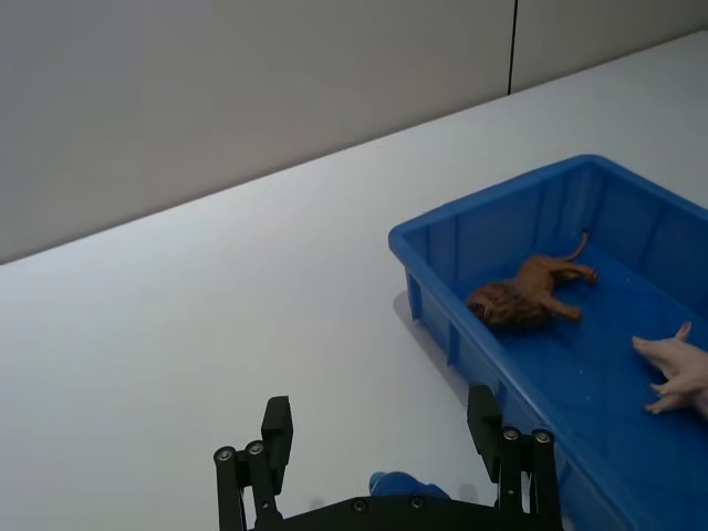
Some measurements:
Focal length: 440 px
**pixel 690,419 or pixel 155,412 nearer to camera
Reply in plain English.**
Pixel 690,419 sits closer.

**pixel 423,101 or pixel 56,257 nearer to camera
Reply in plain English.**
Pixel 56,257 sits closer.

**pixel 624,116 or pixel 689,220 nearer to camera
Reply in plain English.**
Pixel 689,220 sits closer.

